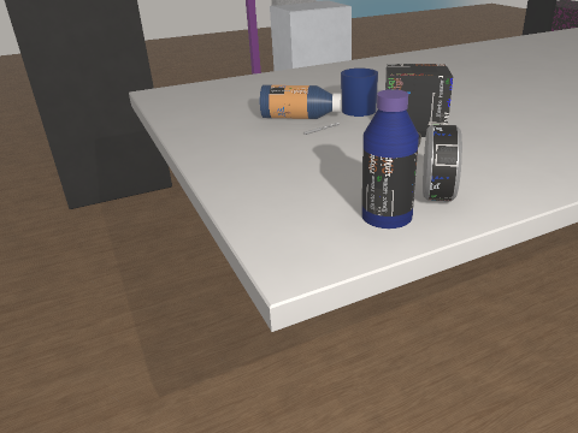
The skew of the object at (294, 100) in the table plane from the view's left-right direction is 10 degrees.
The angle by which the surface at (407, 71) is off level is 1 degree.
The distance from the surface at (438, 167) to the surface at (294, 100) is 34.4 centimeters.
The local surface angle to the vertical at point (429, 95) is 0 degrees.
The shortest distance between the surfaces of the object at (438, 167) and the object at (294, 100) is 23.9 centimeters.
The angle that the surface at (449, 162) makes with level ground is 66 degrees.
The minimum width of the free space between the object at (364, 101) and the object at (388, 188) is 29.9 centimeters.
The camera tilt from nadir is 60 degrees.
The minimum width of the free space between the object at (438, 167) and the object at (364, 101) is 24.9 centimeters.
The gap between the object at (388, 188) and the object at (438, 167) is 1.4 centimeters.
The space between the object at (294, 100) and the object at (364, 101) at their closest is 0.8 centimeters.
